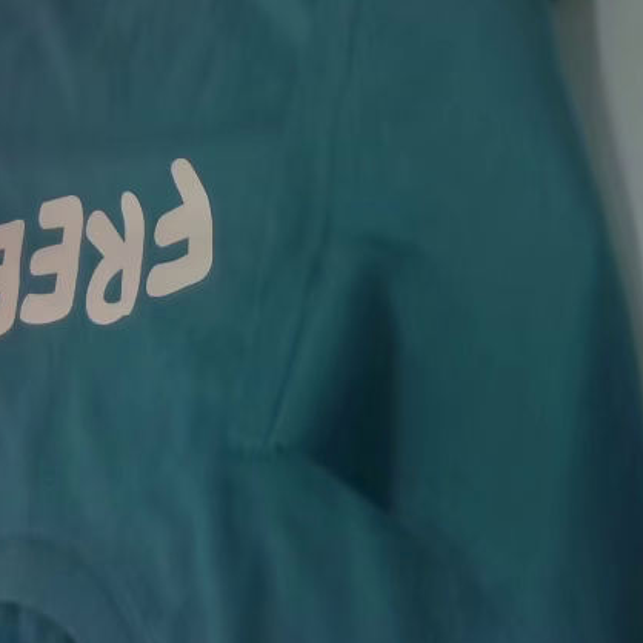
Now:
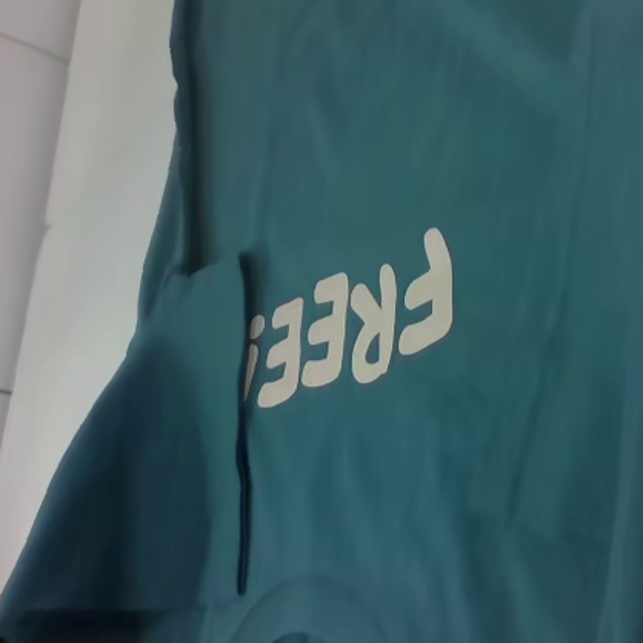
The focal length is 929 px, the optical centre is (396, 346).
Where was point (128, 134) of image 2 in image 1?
out of view
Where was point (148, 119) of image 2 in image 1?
out of view
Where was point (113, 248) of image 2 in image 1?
out of view
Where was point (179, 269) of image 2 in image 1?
out of view
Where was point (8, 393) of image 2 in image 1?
out of view
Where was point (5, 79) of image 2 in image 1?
out of view
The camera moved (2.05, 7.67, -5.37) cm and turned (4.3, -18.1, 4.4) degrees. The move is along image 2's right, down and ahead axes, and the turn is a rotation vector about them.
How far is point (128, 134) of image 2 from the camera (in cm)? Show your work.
Match in image 1: out of view, so can't triangulate
Estimated depth ≈ 80.6 cm
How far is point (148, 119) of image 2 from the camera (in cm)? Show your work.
Match in image 1: out of view, so can't triangulate
Estimated depth ≈ 76.9 cm
